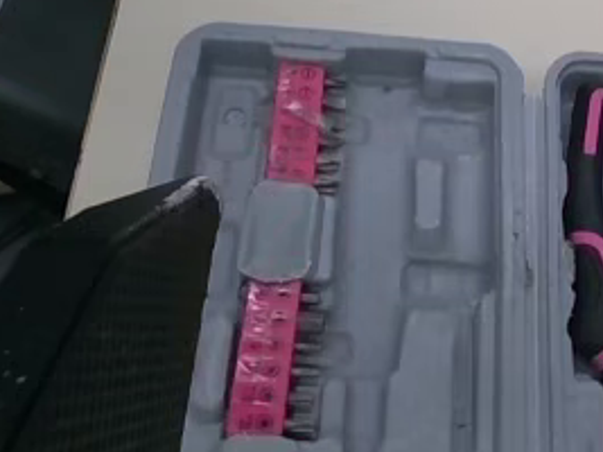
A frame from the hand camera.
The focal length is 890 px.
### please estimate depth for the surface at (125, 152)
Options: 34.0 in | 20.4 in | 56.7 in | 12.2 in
12.2 in

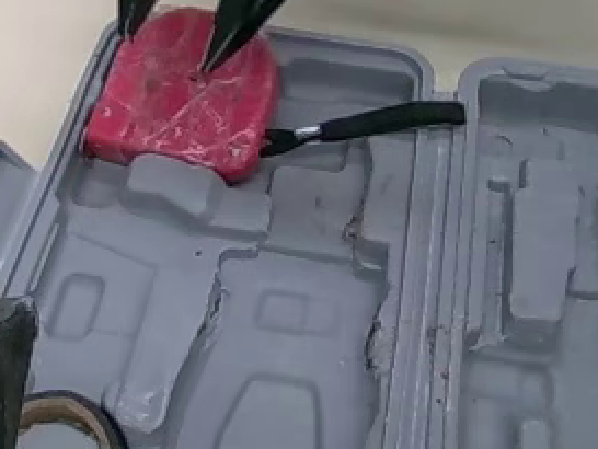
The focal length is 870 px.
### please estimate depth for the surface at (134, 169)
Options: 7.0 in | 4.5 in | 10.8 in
10.8 in

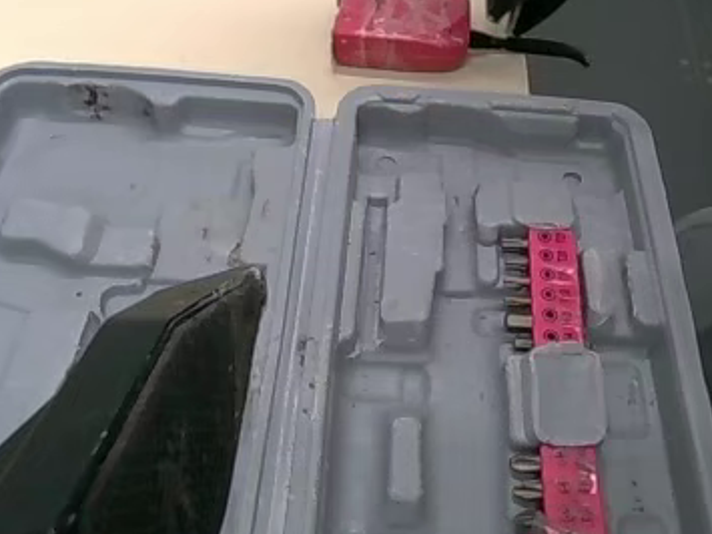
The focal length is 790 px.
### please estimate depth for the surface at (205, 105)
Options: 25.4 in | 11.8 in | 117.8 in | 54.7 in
11.8 in

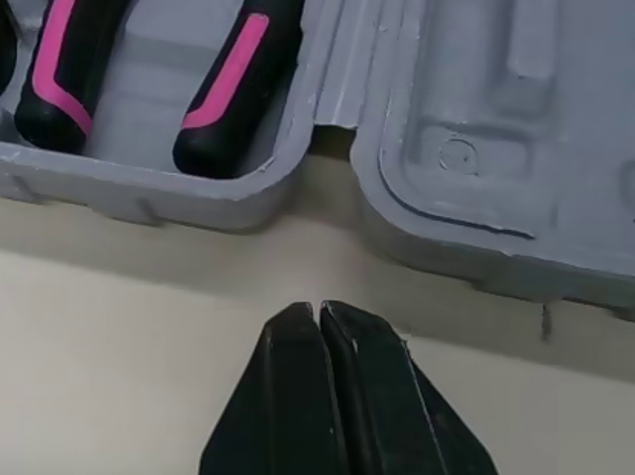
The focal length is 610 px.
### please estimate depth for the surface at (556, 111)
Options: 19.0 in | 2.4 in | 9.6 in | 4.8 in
4.8 in

